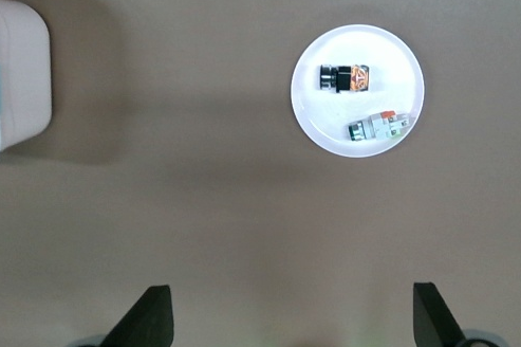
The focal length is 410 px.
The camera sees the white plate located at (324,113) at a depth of 59.2 centimeters.
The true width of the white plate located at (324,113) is 18.4 centimeters.
